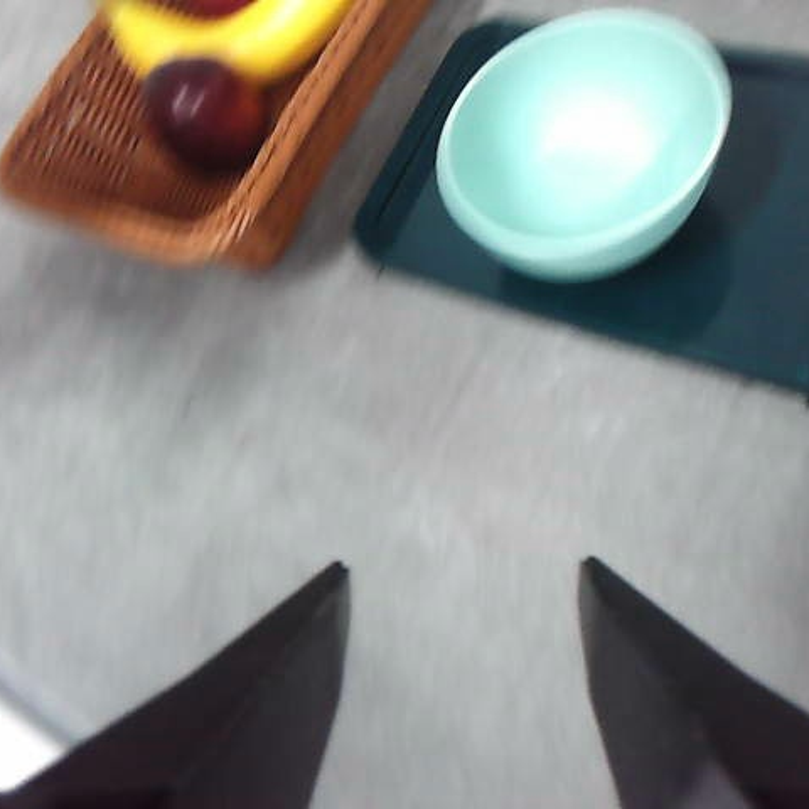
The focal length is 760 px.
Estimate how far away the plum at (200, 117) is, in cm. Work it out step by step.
Real span ~ 5.4 cm
Edge pixels: (176, 154), (231, 71)
Apparent span = sqrt((231 - 176)**2 + (154 - 71)**2) = 100 px
Distance from the camera = focal length * real span / apparent span = 760 * 5.4 / 100 = 41.0 cm
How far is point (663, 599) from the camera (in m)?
0.294
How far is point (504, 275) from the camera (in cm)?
37.1
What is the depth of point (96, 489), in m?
0.399
